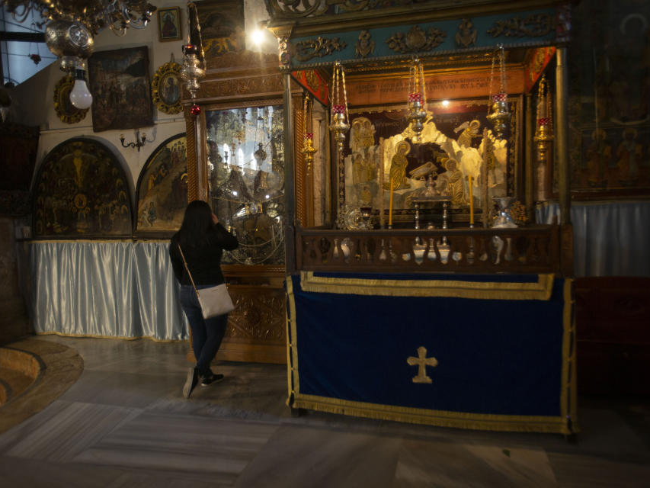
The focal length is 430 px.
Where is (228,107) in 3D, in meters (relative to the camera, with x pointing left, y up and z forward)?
(1.09, 1.54, 4.88)

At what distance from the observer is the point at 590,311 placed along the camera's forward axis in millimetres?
3648

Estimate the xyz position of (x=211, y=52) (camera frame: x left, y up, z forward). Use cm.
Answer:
(128, 217, 488)

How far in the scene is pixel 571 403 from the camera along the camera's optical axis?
2936 millimetres

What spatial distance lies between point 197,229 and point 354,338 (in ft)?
5.64

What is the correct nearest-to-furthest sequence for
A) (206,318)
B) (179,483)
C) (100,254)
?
(179,483)
(206,318)
(100,254)

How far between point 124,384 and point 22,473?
1478 mm

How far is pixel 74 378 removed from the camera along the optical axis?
15.0 ft

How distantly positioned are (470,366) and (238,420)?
1.89m

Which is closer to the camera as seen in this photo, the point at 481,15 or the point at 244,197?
the point at 481,15

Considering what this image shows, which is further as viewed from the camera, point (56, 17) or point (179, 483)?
point (56, 17)

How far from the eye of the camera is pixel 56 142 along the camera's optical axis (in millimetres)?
6294

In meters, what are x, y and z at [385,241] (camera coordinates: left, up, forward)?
(-0.49, 0.02, 3.37)

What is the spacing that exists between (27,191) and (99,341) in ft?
8.03

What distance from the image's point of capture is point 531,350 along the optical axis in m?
2.99

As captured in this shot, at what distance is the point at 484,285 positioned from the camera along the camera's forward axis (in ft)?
10.00

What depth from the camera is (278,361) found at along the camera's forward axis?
188 inches

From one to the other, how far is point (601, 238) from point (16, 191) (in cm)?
743

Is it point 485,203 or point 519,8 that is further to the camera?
point 485,203

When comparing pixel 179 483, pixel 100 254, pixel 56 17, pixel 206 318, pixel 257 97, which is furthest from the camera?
pixel 100 254

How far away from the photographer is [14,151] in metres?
6.03

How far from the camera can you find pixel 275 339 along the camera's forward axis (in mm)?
4792

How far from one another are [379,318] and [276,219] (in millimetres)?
2084
